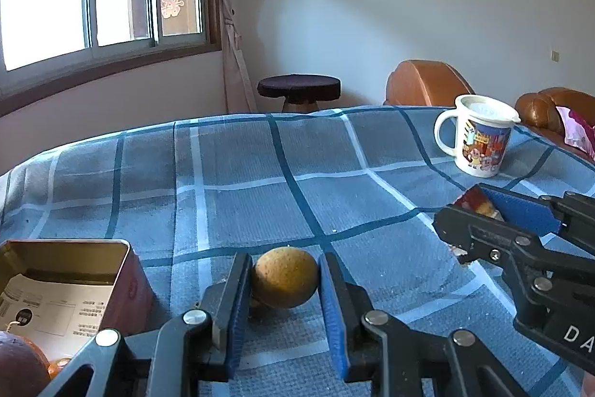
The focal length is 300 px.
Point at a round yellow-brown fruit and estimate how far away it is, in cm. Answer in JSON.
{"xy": [285, 278], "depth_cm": 10.6}
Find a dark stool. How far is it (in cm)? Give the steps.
Location: (298, 89)
Endpoints: (258, 93), (340, 93)
Size in the image = 340 - 258 = 82 px
Actual size ≈ 59.6 cm
Distance from the camera = focal length · actual size / size in the image = 300 · 59.6 / 82 = 218.0 cm
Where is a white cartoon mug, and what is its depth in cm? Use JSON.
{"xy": [479, 142], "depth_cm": 33.0}
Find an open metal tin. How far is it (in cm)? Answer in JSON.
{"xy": [54, 301], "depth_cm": 17.8}
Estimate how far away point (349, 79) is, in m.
2.39
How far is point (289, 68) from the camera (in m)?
2.48
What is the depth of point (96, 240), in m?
0.18
